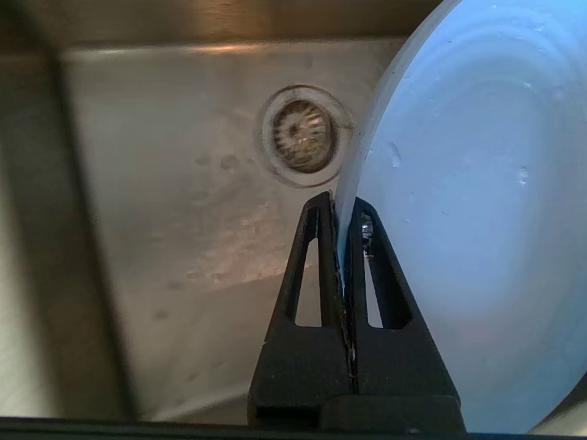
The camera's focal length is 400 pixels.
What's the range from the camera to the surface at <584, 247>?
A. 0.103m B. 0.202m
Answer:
B.
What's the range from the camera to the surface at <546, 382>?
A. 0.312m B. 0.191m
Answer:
B.
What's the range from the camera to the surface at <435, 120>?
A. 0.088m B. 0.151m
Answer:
B.
